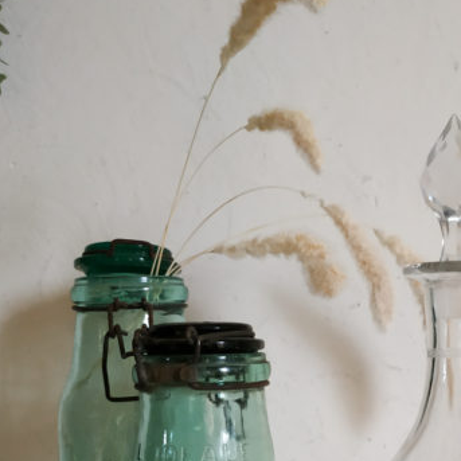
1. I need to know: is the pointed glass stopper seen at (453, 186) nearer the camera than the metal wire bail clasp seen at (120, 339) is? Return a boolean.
True
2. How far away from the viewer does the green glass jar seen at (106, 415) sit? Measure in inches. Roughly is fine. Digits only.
29
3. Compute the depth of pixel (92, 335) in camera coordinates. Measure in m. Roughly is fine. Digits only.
0.72
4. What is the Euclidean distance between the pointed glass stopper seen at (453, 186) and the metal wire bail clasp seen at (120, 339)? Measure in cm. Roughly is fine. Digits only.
25
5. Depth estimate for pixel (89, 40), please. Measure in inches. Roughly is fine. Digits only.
32
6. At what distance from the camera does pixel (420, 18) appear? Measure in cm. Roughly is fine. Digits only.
79
